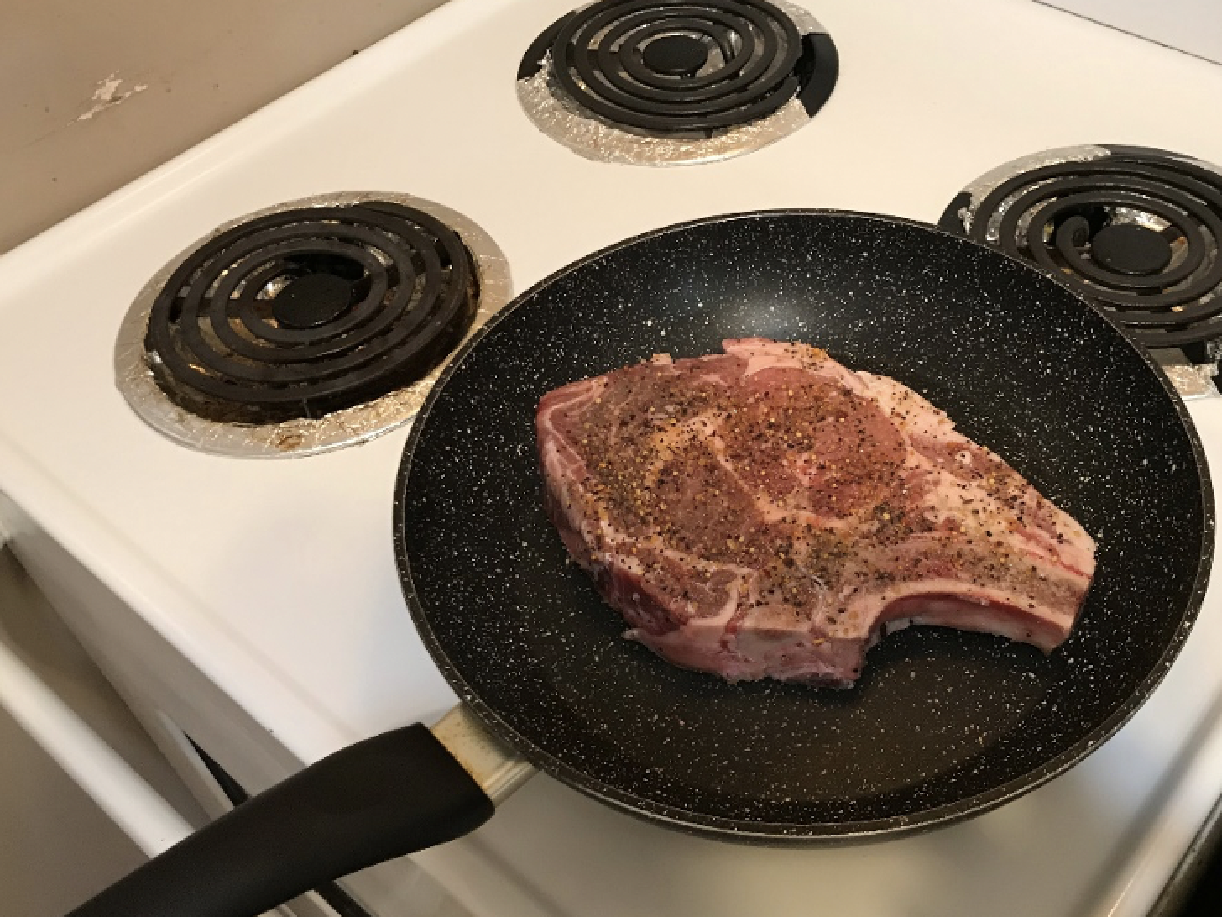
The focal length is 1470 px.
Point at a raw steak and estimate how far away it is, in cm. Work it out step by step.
Position in the image: (794, 516)
Endpoints: (543, 461), (1091, 576)
Apparent span = √((1091 - 543)² + (576 - 461)²) = 560 px
Actual span ≈ 21.9 cm
Distance = focal length · actual span / apparent span = 1470 · 21.9 / 560 = 57.5 cm
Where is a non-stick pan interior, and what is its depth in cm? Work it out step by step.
Position in the image: (913, 675)
Endpoints: (403, 555), (1209, 508)
Apparent span = √((1209 - 403)² + (555 - 508)²) = 807 px
Actual span ≈ 31.9 cm
Distance = focal length · actual span / apparent span = 1470 · 31.9 / 807 = 58.1 cm
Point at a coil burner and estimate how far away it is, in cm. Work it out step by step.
Position in the image: (308, 324)
Endpoints: (123, 388), (499, 254)
Apparent span = √((499 - 123)² + (388 - 254)²) = 399 px
Actual span ≈ 18.3 cm
Distance = focal length · actual span / apparent span = 1470 · 18.3 / 399 = 67.4 cm
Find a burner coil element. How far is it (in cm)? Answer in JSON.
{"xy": [1155, 251], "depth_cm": 68.4}
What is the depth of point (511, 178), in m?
0.75
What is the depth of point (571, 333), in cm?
64.8
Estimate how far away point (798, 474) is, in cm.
58.9
